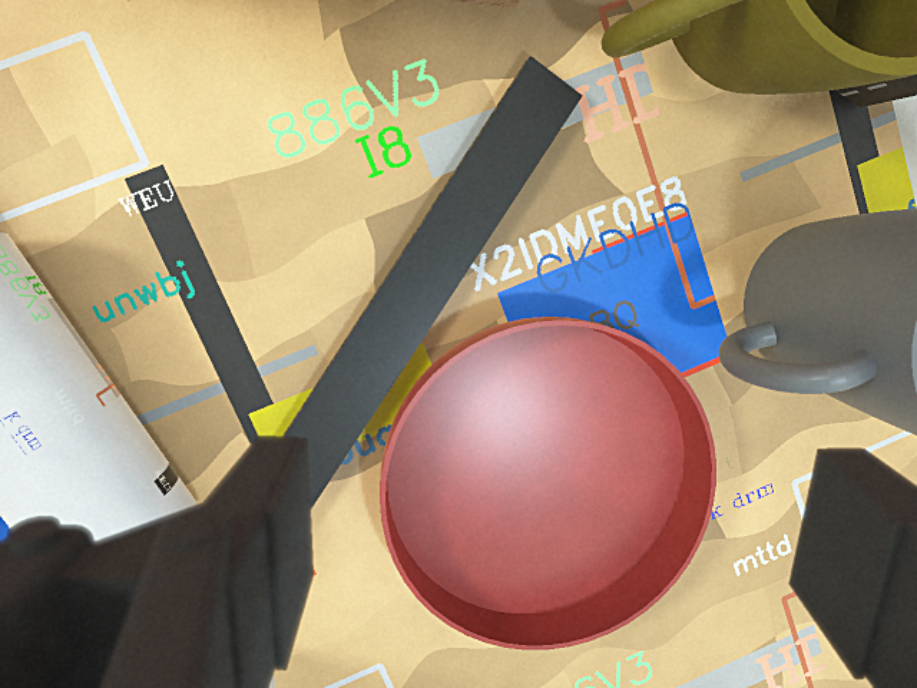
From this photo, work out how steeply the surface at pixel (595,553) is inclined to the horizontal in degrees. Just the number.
0

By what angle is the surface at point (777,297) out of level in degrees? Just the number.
85

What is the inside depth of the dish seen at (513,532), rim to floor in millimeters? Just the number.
22

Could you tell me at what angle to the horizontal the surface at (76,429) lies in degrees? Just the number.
42

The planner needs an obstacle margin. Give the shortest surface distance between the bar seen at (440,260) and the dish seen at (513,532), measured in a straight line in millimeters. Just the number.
7

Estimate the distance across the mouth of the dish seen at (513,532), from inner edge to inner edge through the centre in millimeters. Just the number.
136

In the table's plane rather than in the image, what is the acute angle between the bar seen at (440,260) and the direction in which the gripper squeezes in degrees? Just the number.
58

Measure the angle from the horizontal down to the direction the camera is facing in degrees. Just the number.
77

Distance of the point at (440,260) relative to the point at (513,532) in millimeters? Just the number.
124

